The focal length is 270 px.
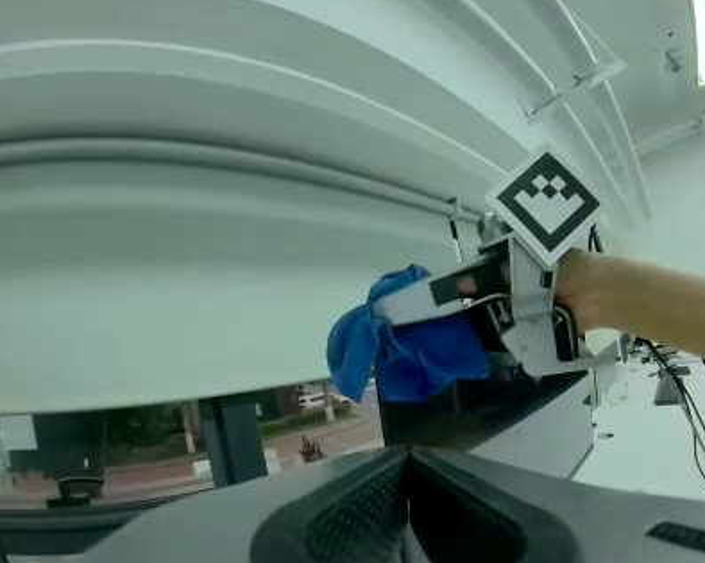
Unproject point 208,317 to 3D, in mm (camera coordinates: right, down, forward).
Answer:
(-319, 73, 575)

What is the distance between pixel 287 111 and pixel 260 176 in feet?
0.63

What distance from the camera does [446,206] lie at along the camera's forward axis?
1.05 m

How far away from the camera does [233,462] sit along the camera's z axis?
511mm

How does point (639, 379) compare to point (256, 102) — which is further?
point (639, 379)

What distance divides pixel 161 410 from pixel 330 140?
79.9 cm

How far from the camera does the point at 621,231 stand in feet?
7.00

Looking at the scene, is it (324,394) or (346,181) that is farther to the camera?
(346,181)

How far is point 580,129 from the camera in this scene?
88.6 cm

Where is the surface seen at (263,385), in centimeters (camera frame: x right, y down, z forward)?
(-20.4, 22.8, 58.0)

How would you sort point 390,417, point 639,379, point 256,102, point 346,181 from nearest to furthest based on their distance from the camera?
point 390,417 → point 256,102 → point 346,181 → point 639,379

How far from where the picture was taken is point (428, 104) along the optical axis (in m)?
0.83

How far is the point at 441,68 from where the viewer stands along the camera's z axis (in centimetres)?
75.5

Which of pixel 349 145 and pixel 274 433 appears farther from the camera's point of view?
pixel 349 145

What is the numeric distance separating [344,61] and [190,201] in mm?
561

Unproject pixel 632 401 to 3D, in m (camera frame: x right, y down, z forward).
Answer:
(1.311, 0.552, 0.785)

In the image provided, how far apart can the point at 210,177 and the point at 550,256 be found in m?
0.77

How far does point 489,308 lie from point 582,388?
560 millimetres

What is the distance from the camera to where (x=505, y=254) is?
6.90 inches

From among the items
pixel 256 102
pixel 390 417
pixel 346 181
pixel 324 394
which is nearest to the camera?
pixel 390 417

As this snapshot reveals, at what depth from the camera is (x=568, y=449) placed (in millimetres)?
382

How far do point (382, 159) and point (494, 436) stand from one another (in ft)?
2.63

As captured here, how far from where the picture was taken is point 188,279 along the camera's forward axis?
58.0 cm
